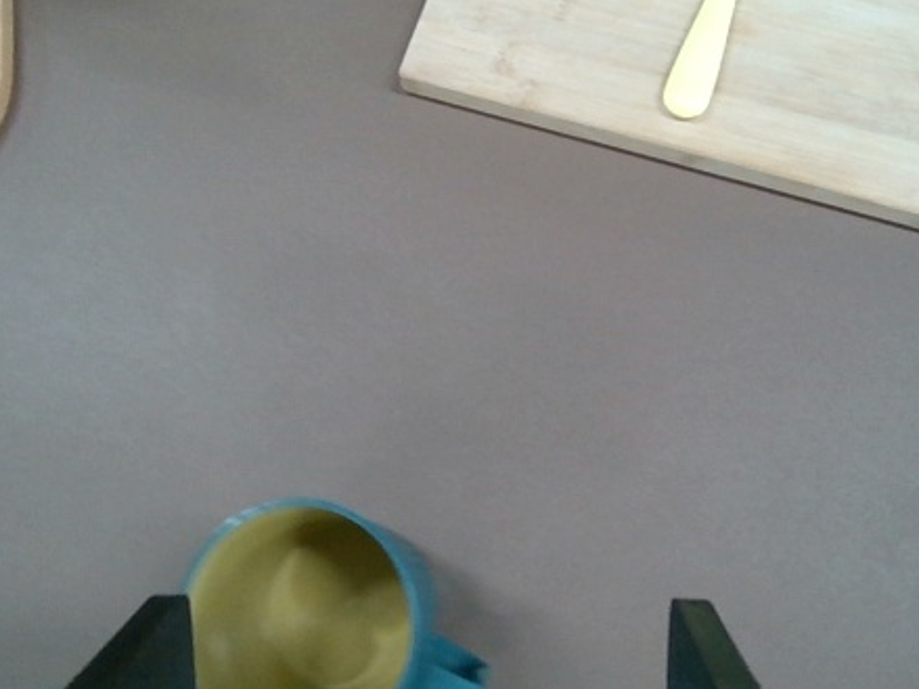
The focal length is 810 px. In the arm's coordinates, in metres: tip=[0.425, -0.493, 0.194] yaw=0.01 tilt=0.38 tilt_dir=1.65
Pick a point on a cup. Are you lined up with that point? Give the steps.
Cup: at (315, 635)
Spot straight below the gripper: (474, 612)
Error right in the image ≈ -0.070 m
Error up in the image ≈ -0.008 m
Image right, in the arm's axes = (cos(yaw), sin(yaw)) = (cos(0.01), sin(0.01)) = (1.000, 0.010)
Image up, in the arm's axes = (-sin(yaw), cos(yaw)) = (-0.010, 1.000)
Move = error right × image right + error up × image up = -0.070 × (1.000, 0.010) + (-0.008) × (-0.010, 1.000) = (-0.070, -0.009) m
Goal = tip + move = (0.425, -0.493) + (-0.070, -0.009) = (0.355, -0.502) m
Distance to move = √((-0.070)² + (-0.009)²) = 0.071 m
Lined up (within 0.02 m)? 0.071 ≥ 0.02, so no
